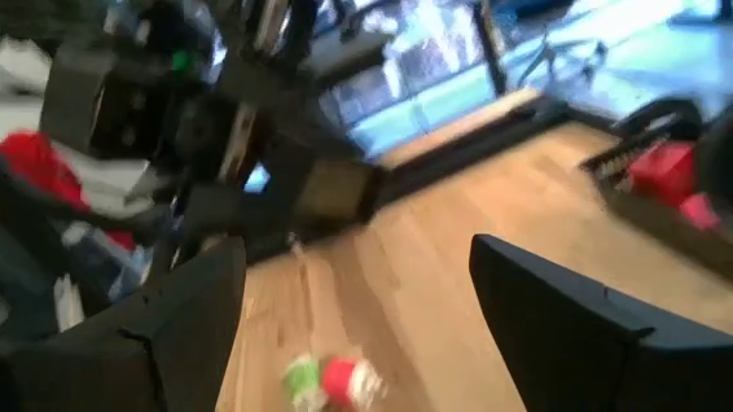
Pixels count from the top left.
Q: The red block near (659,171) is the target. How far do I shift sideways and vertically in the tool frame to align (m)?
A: right by 0.261 m, down by 0.058 m
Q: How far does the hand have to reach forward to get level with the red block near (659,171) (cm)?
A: 22.3 cm
